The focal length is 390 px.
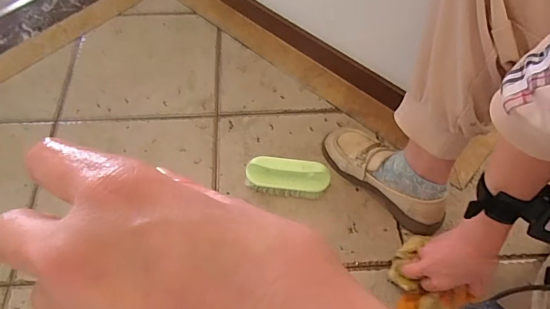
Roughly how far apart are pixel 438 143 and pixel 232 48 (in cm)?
51.6

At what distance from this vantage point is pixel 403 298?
56.8 cm

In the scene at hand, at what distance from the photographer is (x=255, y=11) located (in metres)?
0.88

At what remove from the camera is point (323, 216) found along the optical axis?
2.128 feet

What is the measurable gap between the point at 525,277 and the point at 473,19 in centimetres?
42.6

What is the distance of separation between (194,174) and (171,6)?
472 millimetres

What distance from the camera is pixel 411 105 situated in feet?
1.73

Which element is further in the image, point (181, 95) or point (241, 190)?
point (181, 95)

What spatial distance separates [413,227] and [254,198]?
26.3cm

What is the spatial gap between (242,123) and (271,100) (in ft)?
0.27

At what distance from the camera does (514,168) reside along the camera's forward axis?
0.40m

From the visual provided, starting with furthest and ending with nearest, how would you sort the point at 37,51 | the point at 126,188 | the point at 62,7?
the point at 62,7
the point at 37,51
the point at 126,188

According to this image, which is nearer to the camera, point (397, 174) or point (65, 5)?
point (397, 174)

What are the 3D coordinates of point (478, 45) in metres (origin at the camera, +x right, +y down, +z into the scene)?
(0.216, -0.116, 0.415)

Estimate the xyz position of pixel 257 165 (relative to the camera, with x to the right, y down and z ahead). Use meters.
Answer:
(-0.029, 0.018, 0.639)

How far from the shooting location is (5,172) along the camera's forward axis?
0.69 meters

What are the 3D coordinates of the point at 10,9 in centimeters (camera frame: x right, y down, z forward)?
(-64.5, -35.5, 95.3)

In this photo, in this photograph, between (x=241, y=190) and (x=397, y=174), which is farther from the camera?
(x=241, y=190)

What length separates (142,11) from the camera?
3.060ft

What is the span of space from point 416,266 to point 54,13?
958 millimetres

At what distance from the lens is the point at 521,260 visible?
2.008 ft

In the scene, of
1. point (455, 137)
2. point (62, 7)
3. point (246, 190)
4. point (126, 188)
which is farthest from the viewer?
point (62, 7)

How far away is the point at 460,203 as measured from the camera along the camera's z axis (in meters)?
0.67
